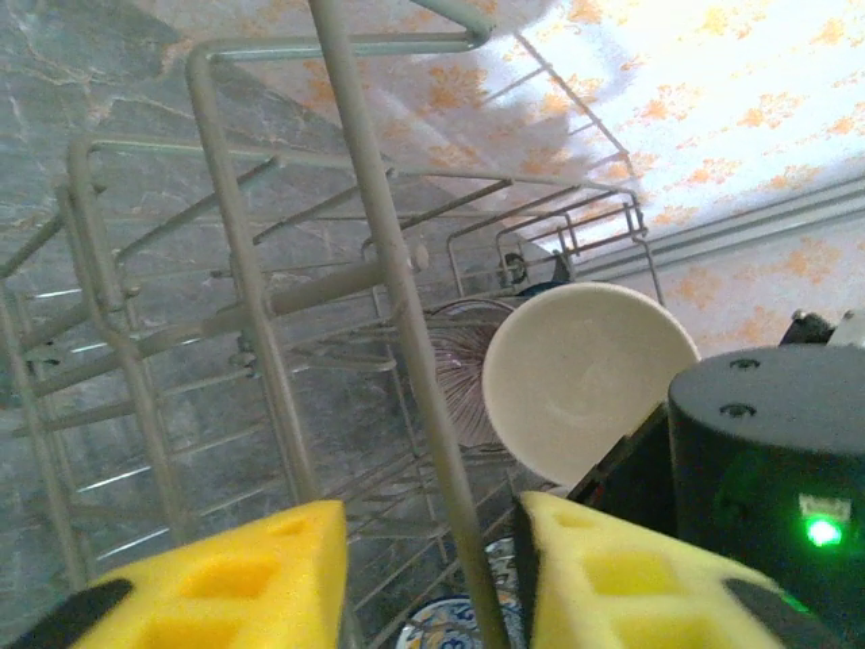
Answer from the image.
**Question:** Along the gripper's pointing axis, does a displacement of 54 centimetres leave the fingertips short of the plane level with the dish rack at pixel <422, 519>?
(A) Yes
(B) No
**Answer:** B

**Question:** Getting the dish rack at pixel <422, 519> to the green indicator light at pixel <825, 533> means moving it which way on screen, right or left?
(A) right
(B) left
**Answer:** A

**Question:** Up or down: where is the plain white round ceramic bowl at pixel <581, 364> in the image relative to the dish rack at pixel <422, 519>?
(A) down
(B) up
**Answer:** B

